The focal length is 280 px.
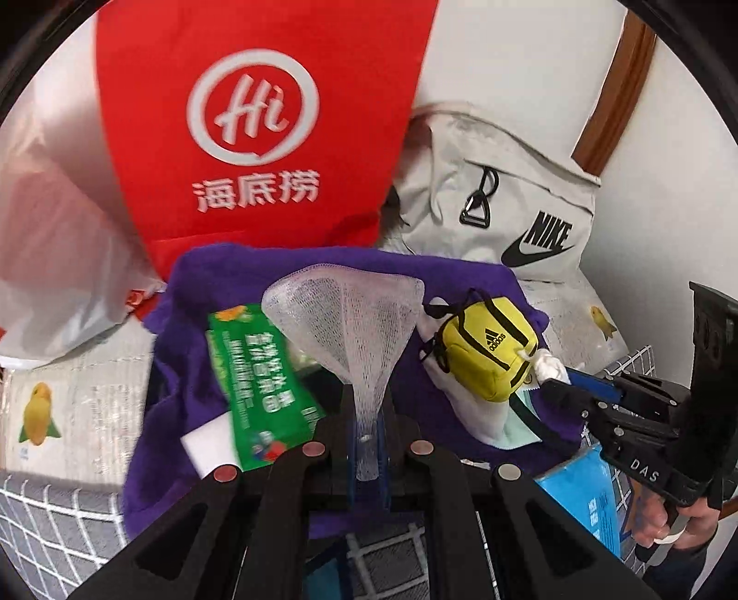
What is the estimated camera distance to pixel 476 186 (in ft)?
0.796

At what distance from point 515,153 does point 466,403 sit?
24.9cm

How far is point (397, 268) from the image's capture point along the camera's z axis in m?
0.255

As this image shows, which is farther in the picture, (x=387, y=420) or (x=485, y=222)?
(x=485, y=222)

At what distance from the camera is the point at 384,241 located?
1.056ft

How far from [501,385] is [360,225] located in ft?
0.589

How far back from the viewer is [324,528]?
0.121 meters

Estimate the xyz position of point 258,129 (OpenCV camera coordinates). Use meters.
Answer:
(-0.070, -0.127, 0.147)

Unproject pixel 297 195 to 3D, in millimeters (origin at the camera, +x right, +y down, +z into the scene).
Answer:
(-52, -98, 202)

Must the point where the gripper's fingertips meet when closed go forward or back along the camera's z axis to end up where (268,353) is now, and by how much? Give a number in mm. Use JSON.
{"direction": "forward", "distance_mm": 44}

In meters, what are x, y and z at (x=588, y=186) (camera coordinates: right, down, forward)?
(0.326, -0.195, 0.280)

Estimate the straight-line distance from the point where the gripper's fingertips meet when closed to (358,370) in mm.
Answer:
32

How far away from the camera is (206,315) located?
0.664ft

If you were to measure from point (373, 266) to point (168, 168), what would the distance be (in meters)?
0.192

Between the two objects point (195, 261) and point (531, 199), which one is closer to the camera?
point (195, 261)

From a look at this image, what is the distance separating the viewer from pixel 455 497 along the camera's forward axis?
56 millimetres

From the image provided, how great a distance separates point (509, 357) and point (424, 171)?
193 mm

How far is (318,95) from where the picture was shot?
13.9 centimetres

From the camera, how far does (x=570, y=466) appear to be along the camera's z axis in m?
0.143

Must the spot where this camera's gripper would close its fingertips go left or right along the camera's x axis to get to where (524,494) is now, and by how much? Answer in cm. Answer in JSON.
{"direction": "right", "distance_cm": 4.1}

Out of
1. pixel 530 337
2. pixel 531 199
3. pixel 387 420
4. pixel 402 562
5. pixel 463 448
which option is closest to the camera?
pixel 387 420

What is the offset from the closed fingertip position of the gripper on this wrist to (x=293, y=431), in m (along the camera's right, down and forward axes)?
(-0.039, 0.026, 0.013)

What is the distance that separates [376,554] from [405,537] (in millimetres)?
23

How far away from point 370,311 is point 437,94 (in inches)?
13.02

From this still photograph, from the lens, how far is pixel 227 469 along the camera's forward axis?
0.216 ft

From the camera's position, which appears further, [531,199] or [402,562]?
[531,199]

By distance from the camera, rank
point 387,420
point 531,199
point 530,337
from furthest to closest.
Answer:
point 531,199, point 530,337, point 387,420
